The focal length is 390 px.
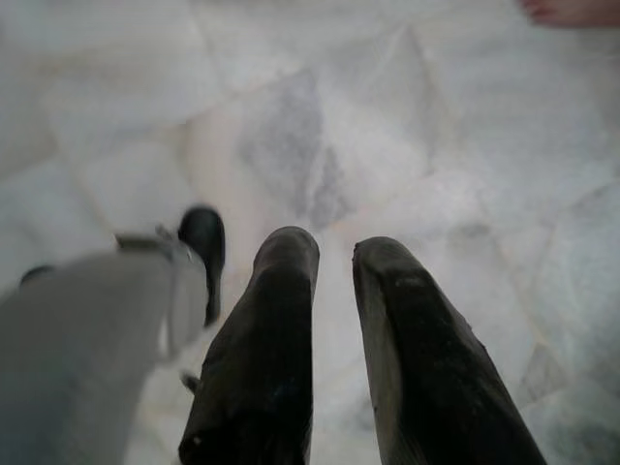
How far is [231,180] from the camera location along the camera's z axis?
630 millimetres

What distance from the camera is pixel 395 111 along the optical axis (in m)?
0.645

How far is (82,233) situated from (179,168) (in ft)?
0.600

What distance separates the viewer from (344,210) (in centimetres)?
65.3

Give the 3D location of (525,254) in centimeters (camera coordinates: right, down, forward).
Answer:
(39.5, 5.0, 70.4)

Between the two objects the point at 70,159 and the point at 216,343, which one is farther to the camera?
the point at 70,159

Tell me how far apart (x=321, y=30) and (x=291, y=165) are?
217 millimetres

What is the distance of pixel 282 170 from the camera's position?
0.634 metres

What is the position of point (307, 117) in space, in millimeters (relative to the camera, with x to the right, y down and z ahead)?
(1, -175, 633)

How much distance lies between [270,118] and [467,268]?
426mm

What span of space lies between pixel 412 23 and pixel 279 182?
0.335 meters

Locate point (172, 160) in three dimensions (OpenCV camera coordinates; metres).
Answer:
(-0.209, -0.104, 0.615)

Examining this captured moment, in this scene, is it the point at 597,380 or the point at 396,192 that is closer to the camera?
the point at 396,192

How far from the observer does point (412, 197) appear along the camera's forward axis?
2.187 feet

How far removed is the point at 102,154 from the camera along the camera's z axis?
60.5 centimetres

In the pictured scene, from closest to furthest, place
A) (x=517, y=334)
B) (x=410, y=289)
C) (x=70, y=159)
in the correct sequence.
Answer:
(x=410, y=289) → (x=70, y=159) → (x=517, y=334)

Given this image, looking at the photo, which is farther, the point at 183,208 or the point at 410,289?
the point at 183,208

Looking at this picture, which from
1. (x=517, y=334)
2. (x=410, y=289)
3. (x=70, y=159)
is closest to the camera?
(x=410, y=289)

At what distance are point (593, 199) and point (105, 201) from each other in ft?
2.761

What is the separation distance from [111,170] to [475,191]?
23.54 inches

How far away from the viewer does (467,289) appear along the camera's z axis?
2.269 ft

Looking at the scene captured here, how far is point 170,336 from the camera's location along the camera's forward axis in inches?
10.28

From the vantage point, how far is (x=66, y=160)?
601mm
